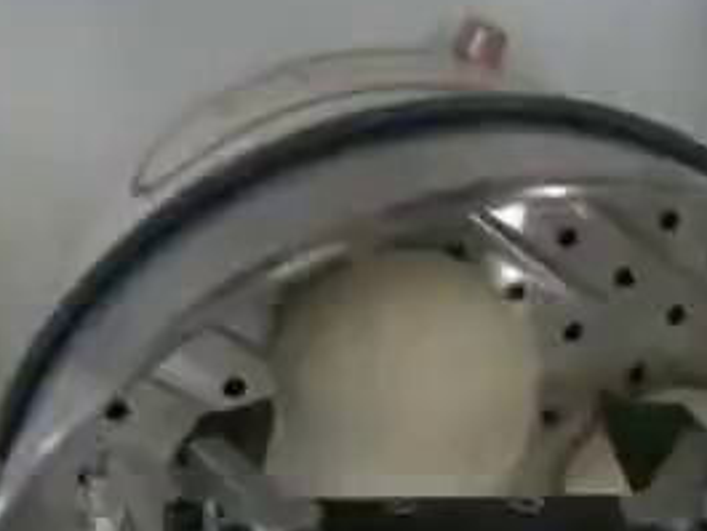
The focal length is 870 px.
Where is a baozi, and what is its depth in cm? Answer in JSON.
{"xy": [401, 361], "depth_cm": 21.7}
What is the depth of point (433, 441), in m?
0.220
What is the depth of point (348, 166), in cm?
20.8
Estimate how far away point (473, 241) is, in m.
0.253
